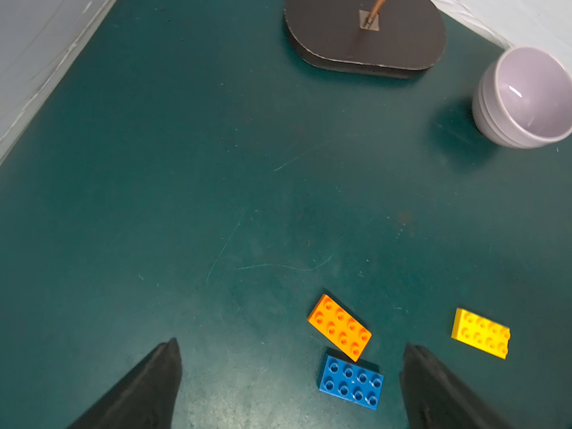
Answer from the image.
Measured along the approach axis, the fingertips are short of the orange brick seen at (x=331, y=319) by 15 cm.
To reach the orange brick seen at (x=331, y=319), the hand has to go right.
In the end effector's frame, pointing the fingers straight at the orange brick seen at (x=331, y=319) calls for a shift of 4 cm to the right and 14 cm down.
